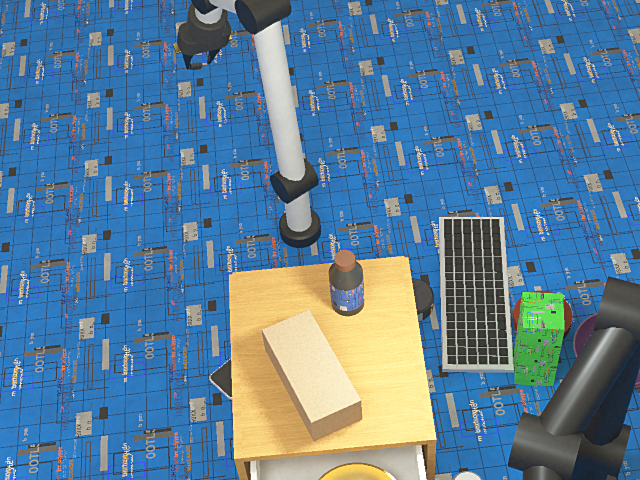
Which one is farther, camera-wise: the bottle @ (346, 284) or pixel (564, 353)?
Pixel (564, 353)
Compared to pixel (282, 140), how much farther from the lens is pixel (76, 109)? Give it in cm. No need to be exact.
50 centimetres
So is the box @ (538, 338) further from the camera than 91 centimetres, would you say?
Yes
